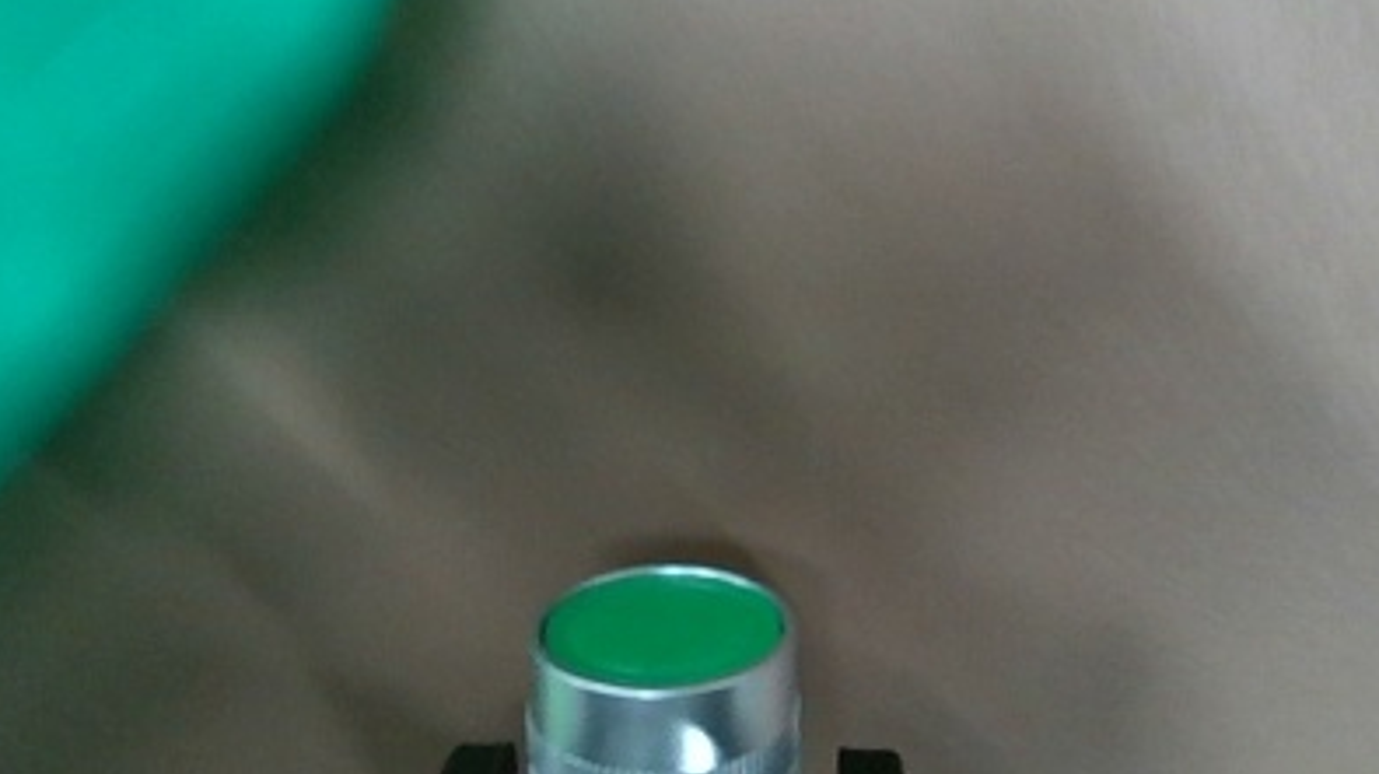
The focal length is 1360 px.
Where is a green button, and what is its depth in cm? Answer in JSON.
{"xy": [663, 628], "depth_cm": 14.5}
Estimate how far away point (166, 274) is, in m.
0.165
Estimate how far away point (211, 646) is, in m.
0.184
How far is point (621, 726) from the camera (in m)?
0.132
